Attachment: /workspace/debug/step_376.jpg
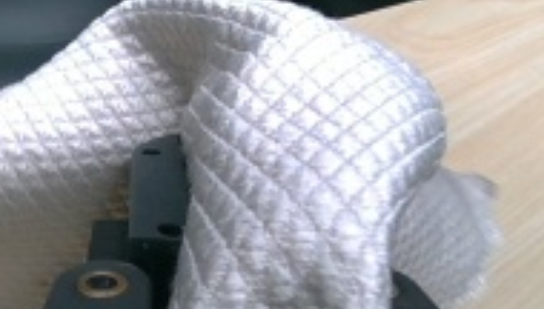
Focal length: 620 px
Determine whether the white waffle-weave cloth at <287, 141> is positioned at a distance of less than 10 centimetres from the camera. yes
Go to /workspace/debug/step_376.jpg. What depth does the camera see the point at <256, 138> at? 7.4 centimetres
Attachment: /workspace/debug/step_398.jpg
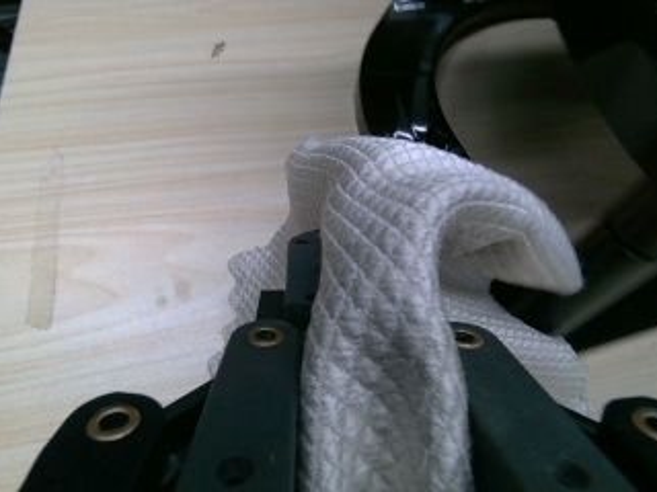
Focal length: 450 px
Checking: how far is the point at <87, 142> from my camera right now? 20.2 centimetres
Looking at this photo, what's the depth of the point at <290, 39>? 25.6 centimetres
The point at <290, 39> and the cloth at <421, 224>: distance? 21.7 centimetres
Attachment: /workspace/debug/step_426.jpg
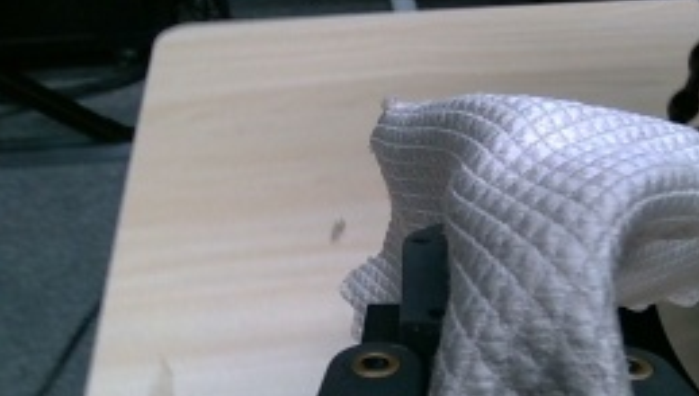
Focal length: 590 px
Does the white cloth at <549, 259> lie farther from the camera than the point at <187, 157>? no
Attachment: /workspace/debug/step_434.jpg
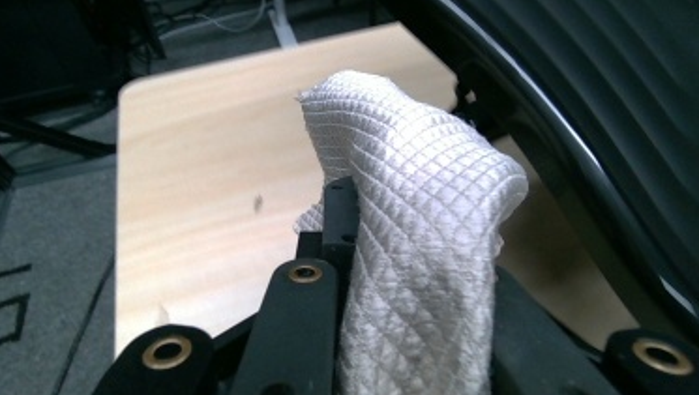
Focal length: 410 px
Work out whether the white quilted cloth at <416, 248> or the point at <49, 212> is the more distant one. the point at <49, 212>
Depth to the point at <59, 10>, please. 114.9 centimetres
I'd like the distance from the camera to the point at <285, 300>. 7.0 centimetres
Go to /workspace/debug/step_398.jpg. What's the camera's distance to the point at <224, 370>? 6.9 centimetres
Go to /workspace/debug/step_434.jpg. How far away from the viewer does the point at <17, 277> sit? 98.5 centimetres
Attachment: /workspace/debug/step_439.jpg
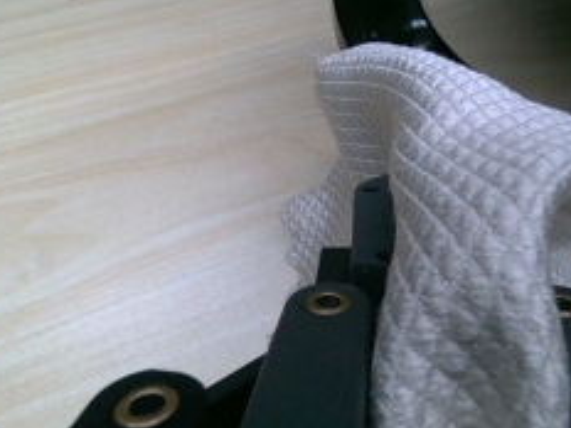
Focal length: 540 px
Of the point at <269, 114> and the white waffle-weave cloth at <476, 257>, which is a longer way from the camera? the point at <269, 114>
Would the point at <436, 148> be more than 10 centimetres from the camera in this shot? no
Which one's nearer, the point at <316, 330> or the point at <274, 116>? the point at <316, 330>
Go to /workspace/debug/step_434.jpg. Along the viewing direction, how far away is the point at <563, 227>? 30.7 centimetres
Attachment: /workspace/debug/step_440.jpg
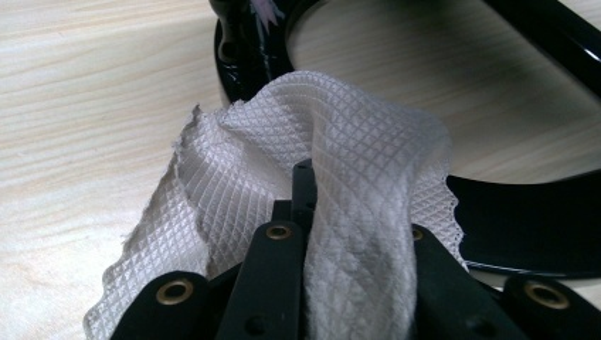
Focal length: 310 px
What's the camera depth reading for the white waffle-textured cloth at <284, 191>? 11.0 centimetres
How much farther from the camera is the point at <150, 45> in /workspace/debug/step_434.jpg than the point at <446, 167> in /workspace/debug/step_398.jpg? 137.1 centimetres
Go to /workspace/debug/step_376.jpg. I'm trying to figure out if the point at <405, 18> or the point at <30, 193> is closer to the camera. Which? the point at <30, 193>
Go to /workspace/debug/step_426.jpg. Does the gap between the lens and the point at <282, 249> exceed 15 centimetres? yes
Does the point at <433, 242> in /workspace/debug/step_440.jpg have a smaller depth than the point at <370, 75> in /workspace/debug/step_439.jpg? yes
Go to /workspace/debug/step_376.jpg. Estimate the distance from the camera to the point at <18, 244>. 9.4 centimetres
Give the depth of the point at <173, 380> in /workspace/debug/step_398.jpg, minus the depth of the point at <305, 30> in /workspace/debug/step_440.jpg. -5.0 centimetres
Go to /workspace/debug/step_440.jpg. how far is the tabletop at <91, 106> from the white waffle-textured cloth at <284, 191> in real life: 11.7 centimetres
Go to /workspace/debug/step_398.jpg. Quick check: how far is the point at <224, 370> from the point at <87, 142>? 17.8 centimetres
